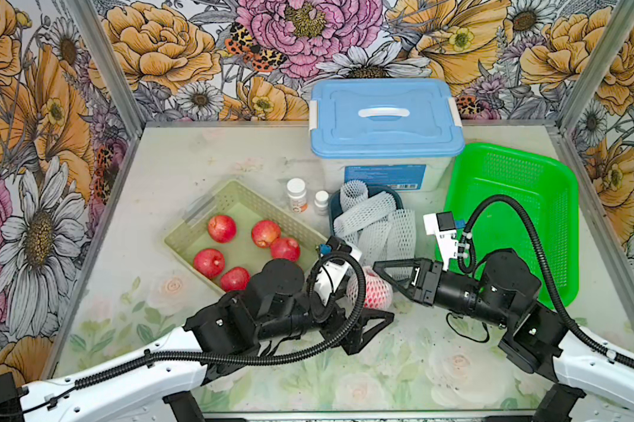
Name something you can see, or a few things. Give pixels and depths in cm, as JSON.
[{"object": "dark teal plastic tray", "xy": [335, 205], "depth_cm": 100.3}, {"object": "blue lidded storage box", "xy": [402, 134], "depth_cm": 97.6}, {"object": "white pill bottle", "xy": [296, 186], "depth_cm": 101.7}]
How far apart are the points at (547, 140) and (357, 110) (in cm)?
55.4
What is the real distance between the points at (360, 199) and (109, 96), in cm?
69.8
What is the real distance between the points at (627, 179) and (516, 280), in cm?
63.1
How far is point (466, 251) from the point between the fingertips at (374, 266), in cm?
14.4
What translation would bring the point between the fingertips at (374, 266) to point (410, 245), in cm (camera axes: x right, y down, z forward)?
8.6, -0.2, 17.7
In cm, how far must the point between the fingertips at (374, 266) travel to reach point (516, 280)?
21.7
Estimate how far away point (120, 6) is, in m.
1.009
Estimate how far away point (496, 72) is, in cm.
116.2
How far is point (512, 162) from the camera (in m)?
1.063
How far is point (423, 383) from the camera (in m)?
0.820
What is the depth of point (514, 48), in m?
1.102
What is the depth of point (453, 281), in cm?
65.6
